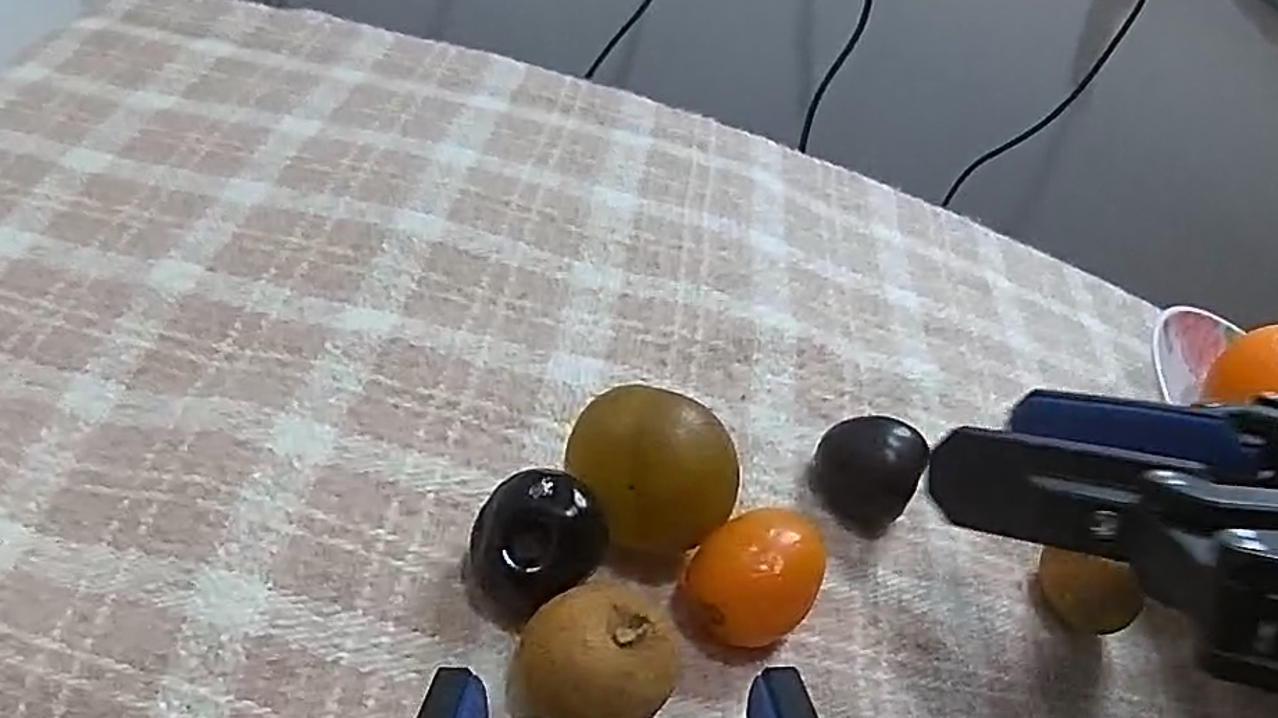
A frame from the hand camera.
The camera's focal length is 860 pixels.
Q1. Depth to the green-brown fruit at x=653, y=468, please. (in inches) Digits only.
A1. 6.1

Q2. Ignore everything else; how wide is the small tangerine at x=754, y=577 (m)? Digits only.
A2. 0.031

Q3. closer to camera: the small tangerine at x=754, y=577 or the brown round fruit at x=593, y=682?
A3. brown round fruit

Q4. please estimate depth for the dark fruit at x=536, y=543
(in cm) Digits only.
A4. 14.2

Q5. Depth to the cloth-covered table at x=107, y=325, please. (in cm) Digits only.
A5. 16.1

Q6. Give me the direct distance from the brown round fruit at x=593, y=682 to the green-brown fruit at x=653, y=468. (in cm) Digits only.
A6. 4.4

